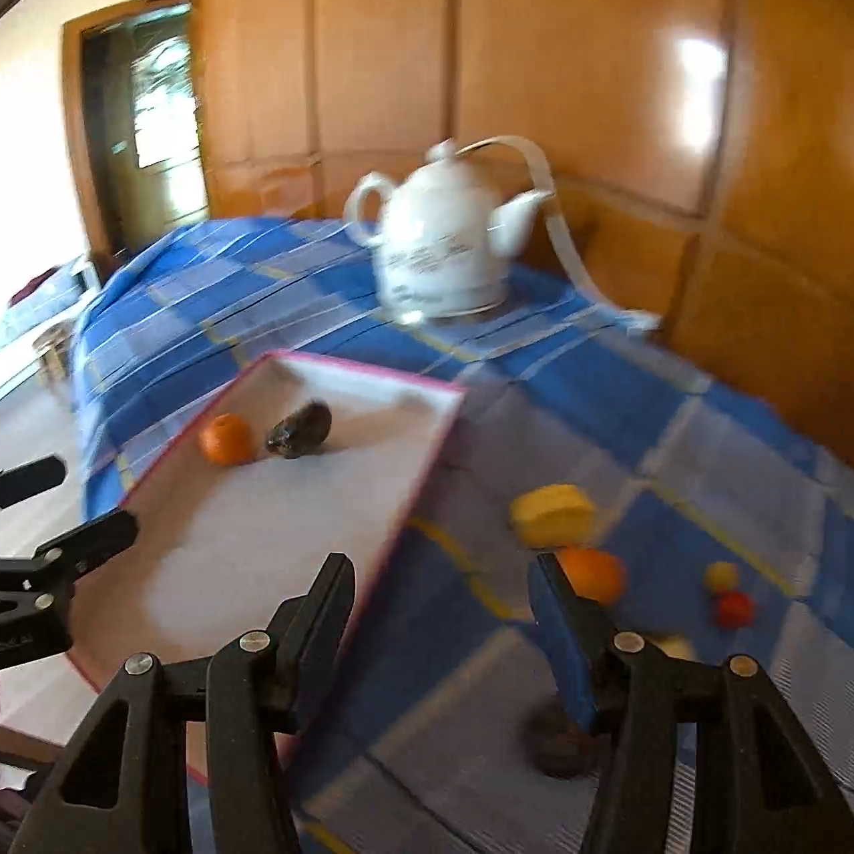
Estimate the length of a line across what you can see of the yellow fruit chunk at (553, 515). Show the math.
True span ≈ 5.2 cm
Endpoints: (511, 518), (594, 513)
Span in pixels = √((594 - 511)² + (518 - 513)²) = 83 px
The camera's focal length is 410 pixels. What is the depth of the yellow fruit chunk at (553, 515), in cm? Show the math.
Depth = focal length · true span / span in pixels = 410 · 5.2 / 83 = 25.7 cm
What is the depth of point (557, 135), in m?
0.380
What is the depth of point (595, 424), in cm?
32.5
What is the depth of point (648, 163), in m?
0.329
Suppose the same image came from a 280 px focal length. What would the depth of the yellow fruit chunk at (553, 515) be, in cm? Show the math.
Depth = focal length · true span / span in pixels = 280 · 5.2 / 83 = 17.5 cm
